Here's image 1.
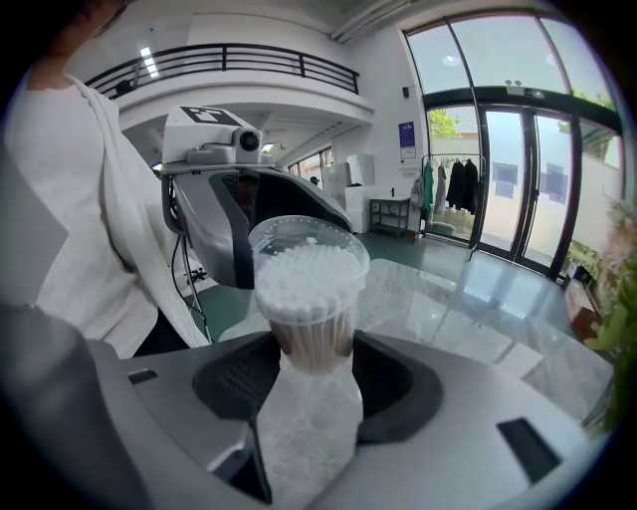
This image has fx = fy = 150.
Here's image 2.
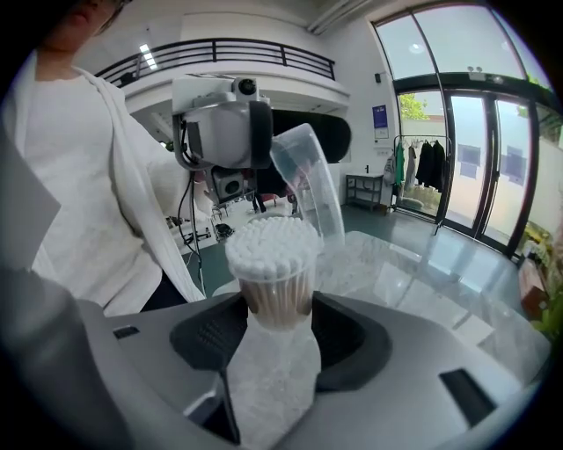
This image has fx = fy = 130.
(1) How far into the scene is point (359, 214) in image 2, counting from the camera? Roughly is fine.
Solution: 2.4 m
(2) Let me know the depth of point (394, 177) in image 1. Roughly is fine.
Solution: 2.5 m
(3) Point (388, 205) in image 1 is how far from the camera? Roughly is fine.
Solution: 2.7 m
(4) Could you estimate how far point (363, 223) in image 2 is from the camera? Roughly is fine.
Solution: 2.0 m
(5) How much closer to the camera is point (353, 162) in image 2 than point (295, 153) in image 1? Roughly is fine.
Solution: 1.9 m
